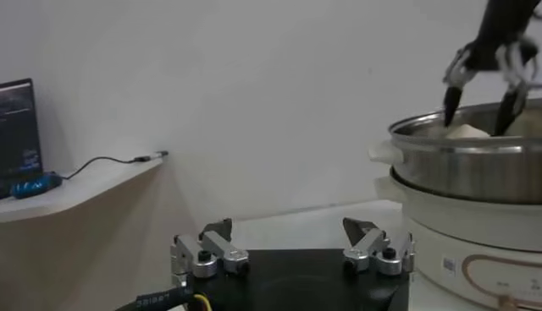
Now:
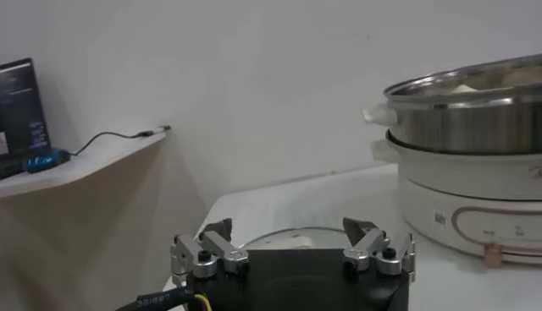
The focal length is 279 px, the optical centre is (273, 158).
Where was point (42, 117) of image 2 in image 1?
[37, 138]
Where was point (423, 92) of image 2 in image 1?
[427, 129]
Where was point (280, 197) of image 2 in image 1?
[278, 230]
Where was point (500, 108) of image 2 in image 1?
[509, 156]
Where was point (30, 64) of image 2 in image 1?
[30, 85]
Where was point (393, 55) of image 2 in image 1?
[393, 91]
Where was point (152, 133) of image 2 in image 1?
[149, 158]
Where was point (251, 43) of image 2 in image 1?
[254, 74]
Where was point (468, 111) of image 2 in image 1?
[476, 157]
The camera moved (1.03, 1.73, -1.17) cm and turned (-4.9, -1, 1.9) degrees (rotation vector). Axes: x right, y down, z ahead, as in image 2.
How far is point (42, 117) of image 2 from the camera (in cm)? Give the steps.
Same point in image 1: (37, 138)
Lens distortion: small
Corrected for the turn = (37, 138) rotated by (4.9, 1, -1.9) degrees = (42, 122)
Shift in y = 122 - 117 = 5 px, too small to triangulate
Depth by eye ≈ 71.3 cm
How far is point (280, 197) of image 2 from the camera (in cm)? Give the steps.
Same point in image 1: (278, 230)
Lens distortion: small
Corrected for the turn = (278, 230) rotated by (4.9, 1, -1.9) degrees = (285, 205)
Shift in y = 205 - 197 = 8 px, too small to triangulate
Depth by eye ≈ 67.6 cm
